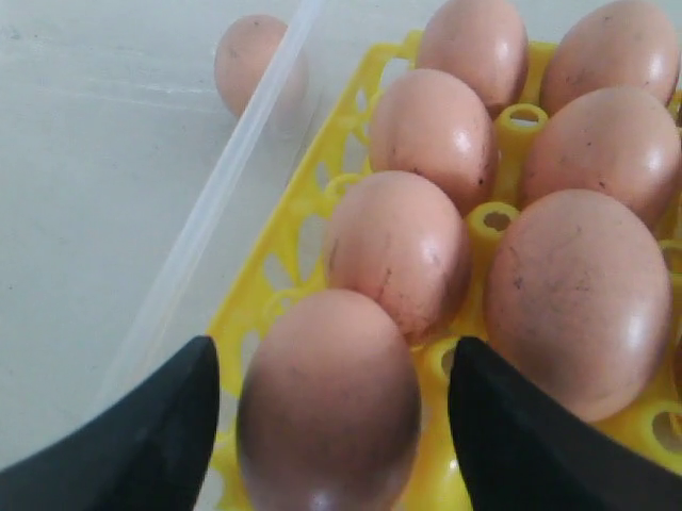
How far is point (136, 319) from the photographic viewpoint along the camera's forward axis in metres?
0.204

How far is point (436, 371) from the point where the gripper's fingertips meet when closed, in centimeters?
2.9

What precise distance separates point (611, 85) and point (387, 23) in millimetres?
172

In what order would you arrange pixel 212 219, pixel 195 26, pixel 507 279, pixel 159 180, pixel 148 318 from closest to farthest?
pixel 507 279
pixel 212 219
pixel 148 318
pixel 159 180
pixel 195 26

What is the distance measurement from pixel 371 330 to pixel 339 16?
0.259m

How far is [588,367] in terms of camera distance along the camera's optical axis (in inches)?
4.59

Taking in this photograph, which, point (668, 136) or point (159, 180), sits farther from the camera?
point (159, 180)

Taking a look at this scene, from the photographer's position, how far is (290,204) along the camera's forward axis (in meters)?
0.190

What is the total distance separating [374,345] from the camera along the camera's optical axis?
111 mm

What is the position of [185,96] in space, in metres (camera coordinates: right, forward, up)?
(-0.083, 0.286, 0.074)

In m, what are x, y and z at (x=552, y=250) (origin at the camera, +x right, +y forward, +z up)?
(0.050, 0.124, -0.004)

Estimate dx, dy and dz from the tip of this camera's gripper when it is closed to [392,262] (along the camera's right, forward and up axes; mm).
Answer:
(14, 13, 25)

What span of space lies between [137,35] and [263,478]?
29.7 centimetres

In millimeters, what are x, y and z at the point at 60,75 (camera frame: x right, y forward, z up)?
(-162, 307, 92)

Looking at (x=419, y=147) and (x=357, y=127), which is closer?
(x=419, y=147)

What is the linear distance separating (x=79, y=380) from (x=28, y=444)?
25 millimetres

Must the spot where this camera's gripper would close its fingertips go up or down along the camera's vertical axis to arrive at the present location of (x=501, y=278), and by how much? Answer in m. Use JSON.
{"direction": "up", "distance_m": 0.021}

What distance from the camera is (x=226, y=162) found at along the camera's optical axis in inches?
6.55

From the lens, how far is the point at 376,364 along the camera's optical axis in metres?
0.108

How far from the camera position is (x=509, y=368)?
0.101m

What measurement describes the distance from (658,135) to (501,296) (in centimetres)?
6.3

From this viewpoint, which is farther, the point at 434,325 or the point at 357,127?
the point at 357,127

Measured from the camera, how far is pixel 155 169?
10.01 inches

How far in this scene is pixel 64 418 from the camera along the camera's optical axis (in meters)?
0.183

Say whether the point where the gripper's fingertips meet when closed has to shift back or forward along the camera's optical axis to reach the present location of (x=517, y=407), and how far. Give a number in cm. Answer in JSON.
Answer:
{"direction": "back", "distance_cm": 3.3}

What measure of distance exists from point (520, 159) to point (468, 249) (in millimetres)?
46

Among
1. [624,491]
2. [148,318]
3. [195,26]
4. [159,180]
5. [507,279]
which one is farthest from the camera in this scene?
[195,26]
